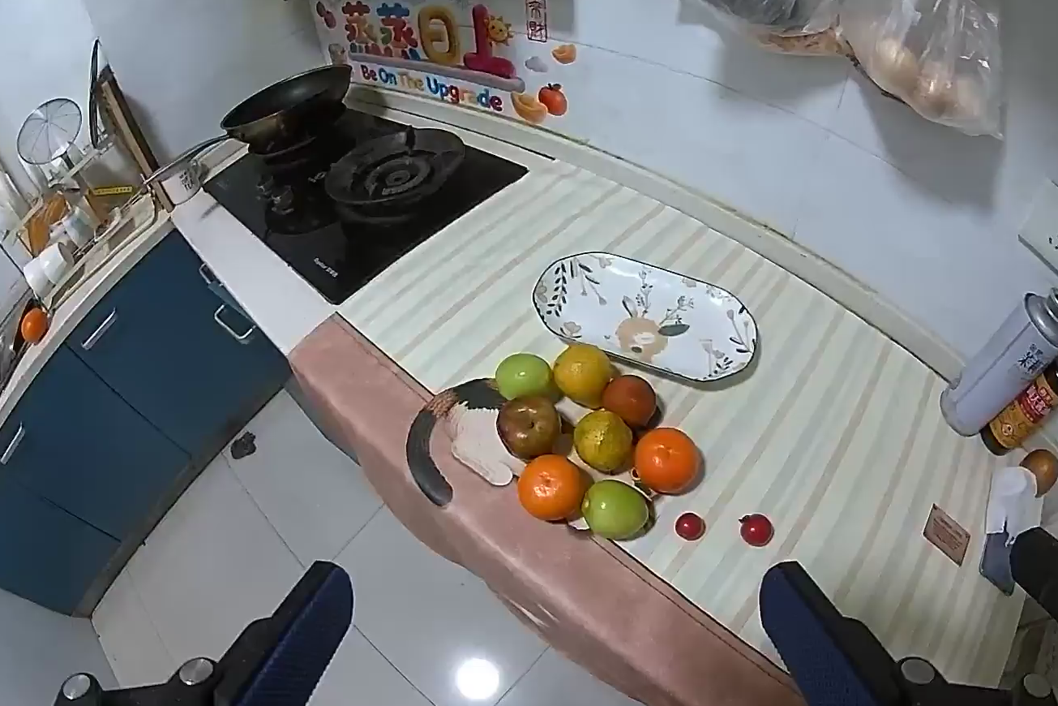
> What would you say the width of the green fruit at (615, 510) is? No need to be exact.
Approx. 6cm.
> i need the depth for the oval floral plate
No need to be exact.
Approx. 59cm.
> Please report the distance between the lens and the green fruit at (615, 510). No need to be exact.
Approx. 44cm.
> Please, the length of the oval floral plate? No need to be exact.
Approx. 28cm.
